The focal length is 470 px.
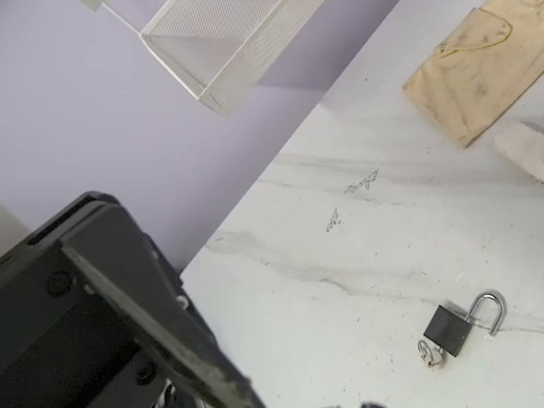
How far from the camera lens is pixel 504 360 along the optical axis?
35.4cm

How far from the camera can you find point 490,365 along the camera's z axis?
36.1 cm

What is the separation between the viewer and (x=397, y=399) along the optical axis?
0.407 metres

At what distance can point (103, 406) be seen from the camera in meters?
0.177

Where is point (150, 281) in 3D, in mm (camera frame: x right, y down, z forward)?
(-32, 19, 142)

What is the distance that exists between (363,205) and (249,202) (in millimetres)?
205

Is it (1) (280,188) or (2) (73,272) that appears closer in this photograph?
(2) (73,272)

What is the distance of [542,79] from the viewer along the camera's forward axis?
43.1cm

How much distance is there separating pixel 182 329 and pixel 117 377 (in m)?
0.063

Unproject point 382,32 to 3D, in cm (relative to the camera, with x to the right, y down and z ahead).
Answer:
(16.1, -23.2, 64.5)

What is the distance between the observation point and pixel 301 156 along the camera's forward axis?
0.649 meters

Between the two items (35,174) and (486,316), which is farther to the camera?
(35,174)

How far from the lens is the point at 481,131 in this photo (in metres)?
0.454

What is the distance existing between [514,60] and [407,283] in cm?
24.8

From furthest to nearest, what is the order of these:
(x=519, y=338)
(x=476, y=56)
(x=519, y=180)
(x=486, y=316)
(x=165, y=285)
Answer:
(x=476, y=56)
(x=519, y=180)
(x=486, y=316)
(x=519, y=338)
(x=165, y=285)

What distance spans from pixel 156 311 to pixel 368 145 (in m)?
0.466

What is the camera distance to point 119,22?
0.579 meters
